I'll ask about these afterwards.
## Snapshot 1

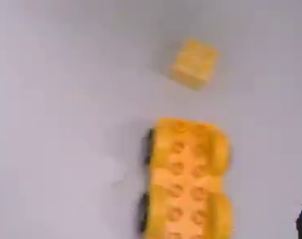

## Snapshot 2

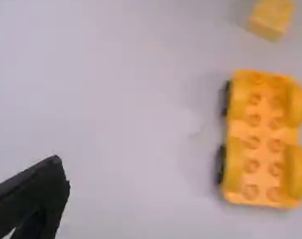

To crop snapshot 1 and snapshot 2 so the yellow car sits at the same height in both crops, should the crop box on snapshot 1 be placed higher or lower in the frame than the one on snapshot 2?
Lower
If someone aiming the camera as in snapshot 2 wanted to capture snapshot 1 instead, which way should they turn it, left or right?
Right
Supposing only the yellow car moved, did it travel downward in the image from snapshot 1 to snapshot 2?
No
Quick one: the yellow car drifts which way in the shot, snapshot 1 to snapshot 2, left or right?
Right
